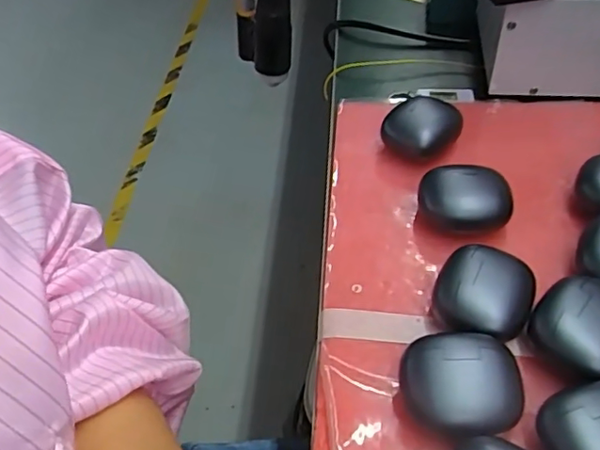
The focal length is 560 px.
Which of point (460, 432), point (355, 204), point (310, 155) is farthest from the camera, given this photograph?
point (310, 155)

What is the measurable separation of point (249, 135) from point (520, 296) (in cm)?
205.9

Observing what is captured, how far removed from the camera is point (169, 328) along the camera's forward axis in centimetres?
27.5

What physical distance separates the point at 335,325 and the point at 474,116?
0.225m

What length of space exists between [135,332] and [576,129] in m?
0.364

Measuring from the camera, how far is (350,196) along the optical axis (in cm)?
39.7

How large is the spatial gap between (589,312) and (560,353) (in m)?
0.026

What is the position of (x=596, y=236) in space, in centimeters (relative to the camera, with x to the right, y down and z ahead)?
(17.0, 0.7, 32.2)

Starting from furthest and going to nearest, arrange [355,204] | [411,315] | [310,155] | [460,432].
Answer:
[310,155]
[355,204]
[411,315]
[460,432]

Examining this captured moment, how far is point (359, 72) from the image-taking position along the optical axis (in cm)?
51.4

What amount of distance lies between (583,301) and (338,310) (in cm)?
13.1

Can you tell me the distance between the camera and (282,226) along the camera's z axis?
223.0cm

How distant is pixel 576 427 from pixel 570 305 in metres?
0.065

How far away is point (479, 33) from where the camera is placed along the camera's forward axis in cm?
54.6

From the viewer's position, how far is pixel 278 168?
225.0 cm

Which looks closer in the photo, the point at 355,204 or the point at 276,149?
the point at 355,204

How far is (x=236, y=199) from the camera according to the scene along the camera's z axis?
7.499 ft

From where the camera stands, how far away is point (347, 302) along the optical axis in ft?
1.099

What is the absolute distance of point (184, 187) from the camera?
7.695 feet

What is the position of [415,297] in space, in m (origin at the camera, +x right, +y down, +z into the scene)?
(0.068, 0.043, 0.332)

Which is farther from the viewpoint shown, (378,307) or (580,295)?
(378,307)

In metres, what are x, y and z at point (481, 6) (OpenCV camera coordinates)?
(0.175, -0.210, 0.539)

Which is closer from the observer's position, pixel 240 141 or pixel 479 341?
pixel 479 341
